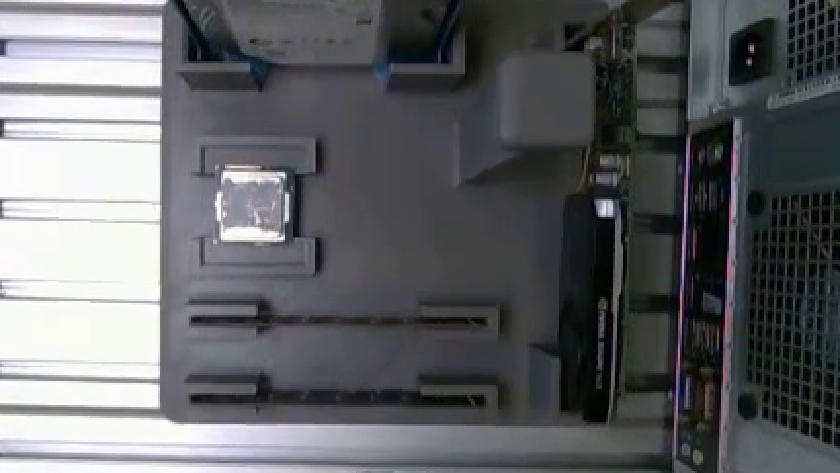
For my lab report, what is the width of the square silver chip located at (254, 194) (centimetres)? 3.5
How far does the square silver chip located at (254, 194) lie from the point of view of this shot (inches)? 14.1
